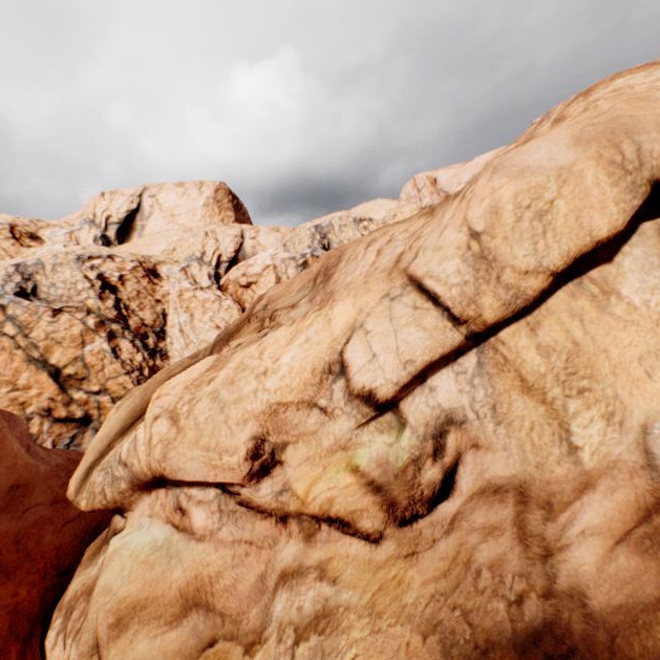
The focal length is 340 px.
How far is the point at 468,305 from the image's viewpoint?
6372 millimetres

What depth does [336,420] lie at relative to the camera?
6.51m

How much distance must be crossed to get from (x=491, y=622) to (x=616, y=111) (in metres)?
9.69

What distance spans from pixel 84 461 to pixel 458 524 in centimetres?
994

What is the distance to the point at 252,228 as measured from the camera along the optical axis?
44.5 m

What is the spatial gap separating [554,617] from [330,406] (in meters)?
4.88

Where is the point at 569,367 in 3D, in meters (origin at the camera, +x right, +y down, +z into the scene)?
(4.21, 0.67, 5.89)

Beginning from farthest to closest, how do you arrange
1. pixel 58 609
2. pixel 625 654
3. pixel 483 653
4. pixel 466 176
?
pixel 466 176, pixel 58 609, pixel 483 653, pixel 625 654

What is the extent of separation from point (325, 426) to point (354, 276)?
12.0ft

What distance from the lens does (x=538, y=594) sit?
5674 mm

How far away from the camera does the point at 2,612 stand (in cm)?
872

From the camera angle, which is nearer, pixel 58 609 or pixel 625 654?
pixel 625 654

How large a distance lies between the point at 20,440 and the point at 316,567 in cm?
1216

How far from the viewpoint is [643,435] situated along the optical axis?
17.5ft

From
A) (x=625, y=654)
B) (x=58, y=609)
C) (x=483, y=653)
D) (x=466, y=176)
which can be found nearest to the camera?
(x=625, y=654)

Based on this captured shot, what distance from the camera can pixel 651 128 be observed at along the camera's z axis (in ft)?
19.9

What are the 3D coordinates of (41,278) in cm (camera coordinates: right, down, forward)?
(-2421, -431, 2829)

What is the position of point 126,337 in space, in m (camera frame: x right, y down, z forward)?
(-18.14, 0.66, 30.03)

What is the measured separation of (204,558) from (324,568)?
241 cm

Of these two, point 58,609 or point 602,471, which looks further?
point 58,609

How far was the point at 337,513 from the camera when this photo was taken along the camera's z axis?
6632mm

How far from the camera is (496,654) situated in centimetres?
567

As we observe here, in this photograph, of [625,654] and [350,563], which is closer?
[625,654]
